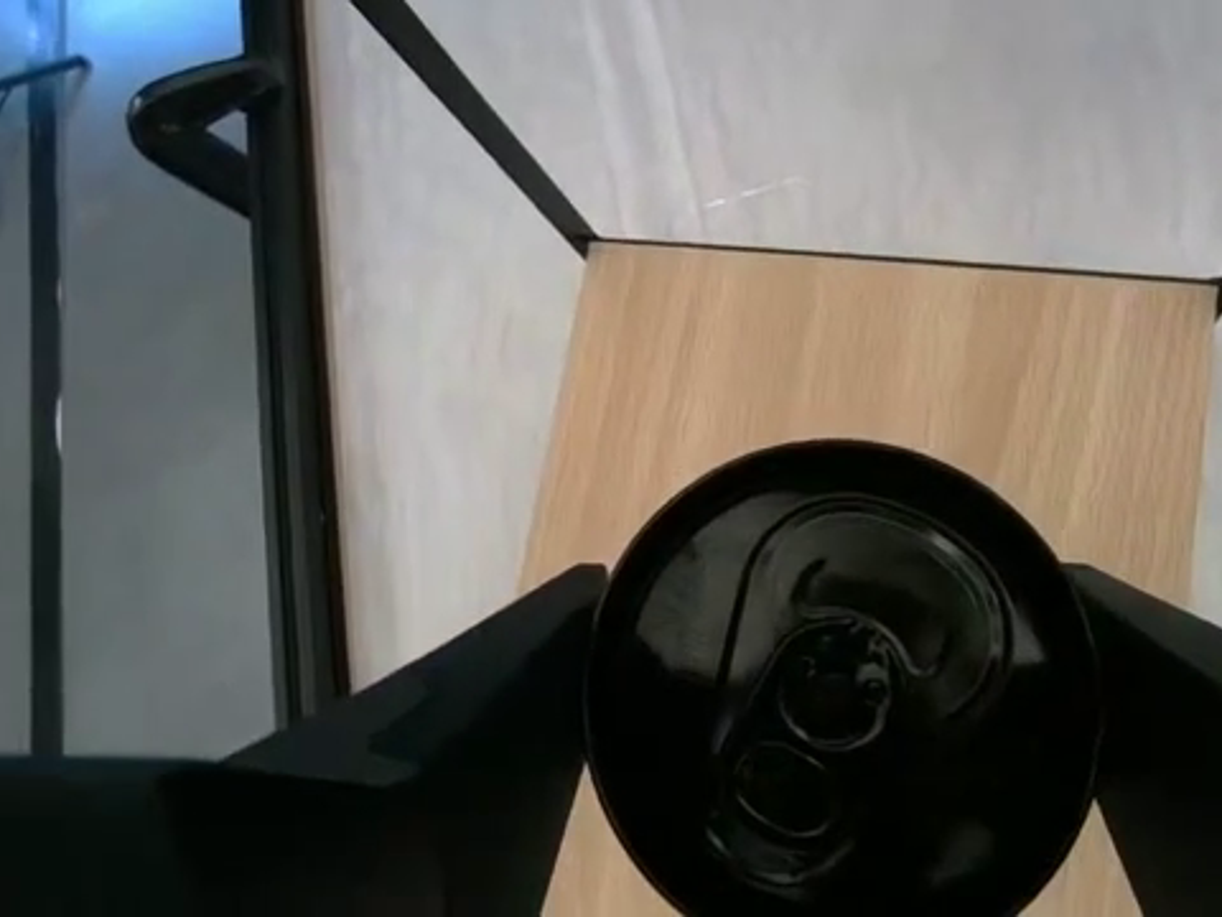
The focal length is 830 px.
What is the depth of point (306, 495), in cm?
33.9
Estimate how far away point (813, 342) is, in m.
0.258
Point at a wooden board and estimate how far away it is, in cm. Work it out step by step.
Pixel: (1027, 373)
Edge pixels: (559, 413), (1199, 456)
Span in pixels = √((1199 − 559)² + (456 − 413)²) = 641 px
Real span ≈ 19.3 cm
Distance from the camera = focal length × real span / span in pixels = 830 × 19.3 / 641 = 25.0 cm
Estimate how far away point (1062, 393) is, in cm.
23.7
